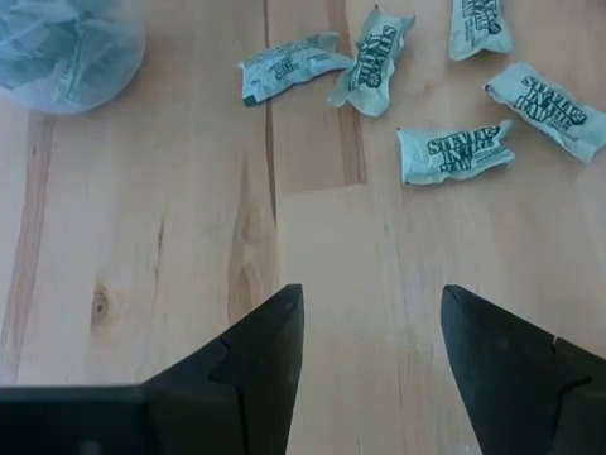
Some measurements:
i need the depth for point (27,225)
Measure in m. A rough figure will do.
0.21 m from the camera.
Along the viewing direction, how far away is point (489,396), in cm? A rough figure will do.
8 cm, roughly.
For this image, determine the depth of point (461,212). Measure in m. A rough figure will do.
Its depth is about 0.17 m.
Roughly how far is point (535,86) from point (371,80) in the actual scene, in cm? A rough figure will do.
Somewhere around 7 cm.
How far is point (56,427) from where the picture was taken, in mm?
Point (56,427) sits about 37 mm away.
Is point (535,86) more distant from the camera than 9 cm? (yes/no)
yes
